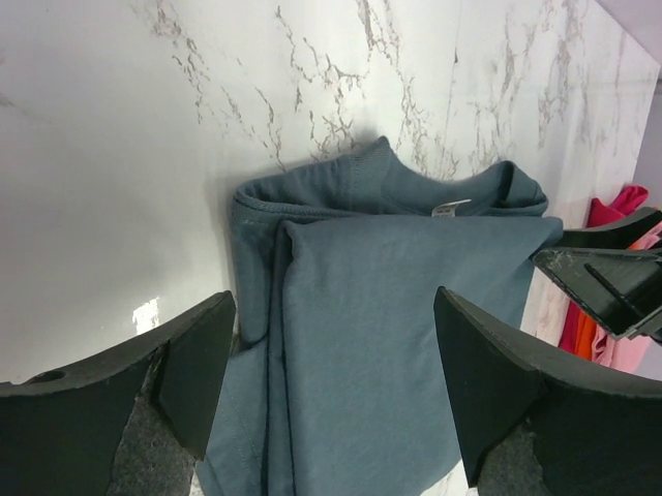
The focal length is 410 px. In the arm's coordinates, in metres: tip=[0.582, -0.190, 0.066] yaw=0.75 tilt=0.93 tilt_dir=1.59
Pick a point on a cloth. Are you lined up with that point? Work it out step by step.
Cloth: pixel (334, 407)
Where the gripper would land if lowered straight down: (286, 282)
Offset right in the picture ≈ 0.028 m
Offset up in the picture ≈ -0.074 m
Picture right, in the arm's axes = (cos(yaw), sin(yaw)) = (cos(0.75), sin(0.75)) = (0.732, 0.682)
Picture up, in the arm's axes = (-sin(yaw), cos(yaw)) = (-0.682, 0.732)
Move = offset right × picture right + offset up × picture up = 0.028 × (0.732, 0.682) + (-0.074) × (-0.682, 0.732) = (0.071, -0.035) m
Target = tip + move = (0.582, -0.190) + (0.071, -0.035) = (0.653, -0.225) m
Distance to move = √(0.071² + (-0.035)²) = 0.079 m
Lined up (within 0.02 m)? 0.079 ≥ 0.02, so no
